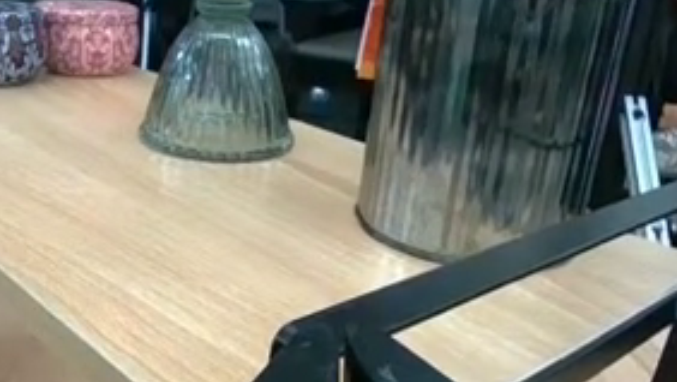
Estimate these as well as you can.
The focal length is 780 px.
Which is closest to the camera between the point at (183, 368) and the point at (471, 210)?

It looks like the point at (183, 368) is nearer.

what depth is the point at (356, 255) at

Somewhere near 9.5 in.

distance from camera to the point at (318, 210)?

I'd say 10.8 in.

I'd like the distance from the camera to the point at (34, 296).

Its depth is about 7.5 in.

